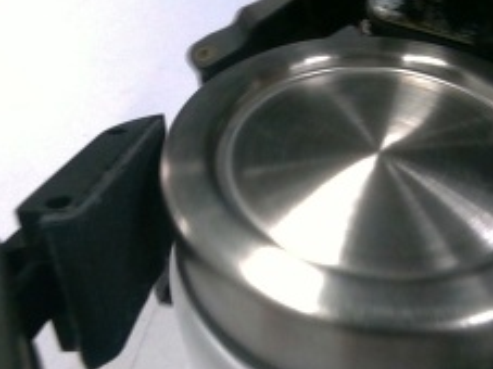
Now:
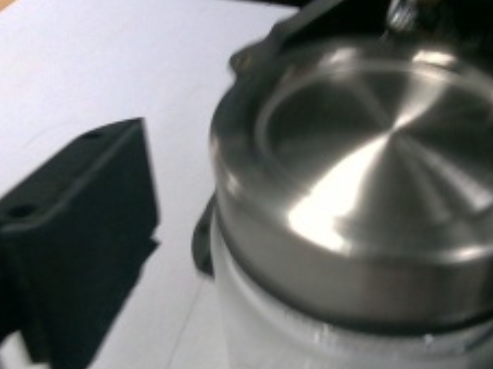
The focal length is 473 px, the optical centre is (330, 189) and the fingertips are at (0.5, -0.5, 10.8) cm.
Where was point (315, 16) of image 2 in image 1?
[287, 1]
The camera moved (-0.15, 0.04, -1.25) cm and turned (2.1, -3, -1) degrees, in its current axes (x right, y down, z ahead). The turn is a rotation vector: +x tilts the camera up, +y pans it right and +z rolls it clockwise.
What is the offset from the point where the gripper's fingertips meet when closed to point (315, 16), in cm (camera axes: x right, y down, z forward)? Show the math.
In image 1: (287, 1)
Lens distortion: small
Corrected for the turn = (287, 1) rotated by (-2.1, 3, 1) degrees = (315, 21)
Disparity in y = 21 − 16 = 5 px, too small to triangulate
Estimated depth ≈ 14.5 cm
Right of the camera = (x − centre x) × depth ÷ focal length = (315 − 330) × 14.5 ÷ 473 = -0.5 cm
Down from the camera = (y − centre y) × depth ÷ focal length = (16 − 189) × 14.5 ÷ 473 = -5.3 cm
From the fingertips = (right, down, depth) − fingertips = (-0.5, -5.3, 14.5) − (0.5, -0.5, 10.8) = (-1.0, -4.8, 3.7) cm
Between the fingers? no
